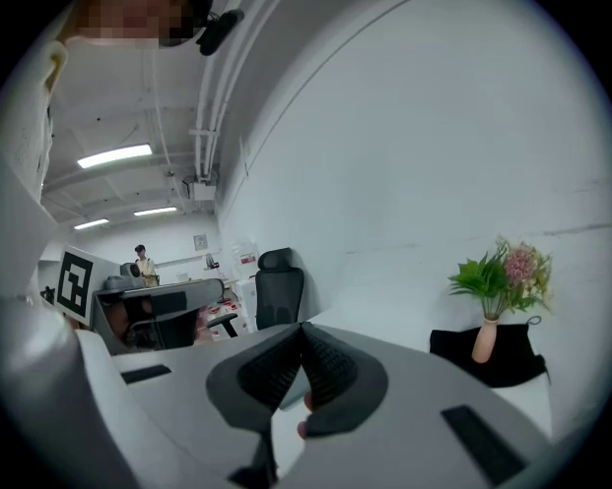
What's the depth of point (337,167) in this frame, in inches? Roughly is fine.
26

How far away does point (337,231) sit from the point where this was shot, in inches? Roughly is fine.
28

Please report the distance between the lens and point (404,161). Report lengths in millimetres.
423

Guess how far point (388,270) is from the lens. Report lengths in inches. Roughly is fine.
21

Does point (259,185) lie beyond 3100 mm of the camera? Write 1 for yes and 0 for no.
0

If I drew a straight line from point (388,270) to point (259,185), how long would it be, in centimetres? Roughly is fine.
133

